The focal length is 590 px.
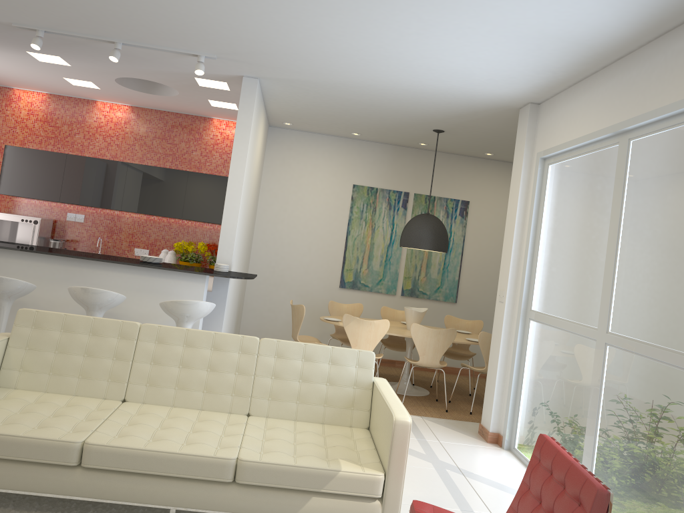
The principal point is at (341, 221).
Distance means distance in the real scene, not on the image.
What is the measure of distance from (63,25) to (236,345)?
3330mm

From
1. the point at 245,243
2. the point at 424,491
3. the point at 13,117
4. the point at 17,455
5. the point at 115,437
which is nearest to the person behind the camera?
the point at 17,455

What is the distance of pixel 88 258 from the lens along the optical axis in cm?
512

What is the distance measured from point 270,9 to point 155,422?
111 inches

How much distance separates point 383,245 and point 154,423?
547cm

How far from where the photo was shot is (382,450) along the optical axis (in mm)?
3312

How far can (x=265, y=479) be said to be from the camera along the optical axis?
10.0ft

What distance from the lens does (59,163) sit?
7912 mm

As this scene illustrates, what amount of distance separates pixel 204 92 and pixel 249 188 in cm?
131

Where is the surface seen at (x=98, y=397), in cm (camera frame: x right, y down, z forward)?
(-152, 110, 370)

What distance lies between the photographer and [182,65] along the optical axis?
5.97 m

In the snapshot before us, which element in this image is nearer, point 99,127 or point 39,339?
point 39,339

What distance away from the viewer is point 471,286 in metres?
8.66

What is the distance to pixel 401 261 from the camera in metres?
8.58

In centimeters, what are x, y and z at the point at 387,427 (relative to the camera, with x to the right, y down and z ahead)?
(25, 113, 325)

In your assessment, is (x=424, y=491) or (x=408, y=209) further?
(x=408, y=209)

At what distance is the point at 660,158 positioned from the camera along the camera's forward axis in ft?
12.1

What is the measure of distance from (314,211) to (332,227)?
35 cm

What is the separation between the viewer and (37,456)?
2.97 metres

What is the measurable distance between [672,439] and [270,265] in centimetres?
597

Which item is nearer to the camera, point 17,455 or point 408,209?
point 17,455

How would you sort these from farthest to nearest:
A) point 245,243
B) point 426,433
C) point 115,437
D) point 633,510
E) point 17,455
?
1. point 245,243
2. point 426,433
3. point 633,510
4. point 115,437
5. point 17,455

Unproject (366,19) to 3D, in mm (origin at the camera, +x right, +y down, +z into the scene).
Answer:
(171, -1414, 4141)
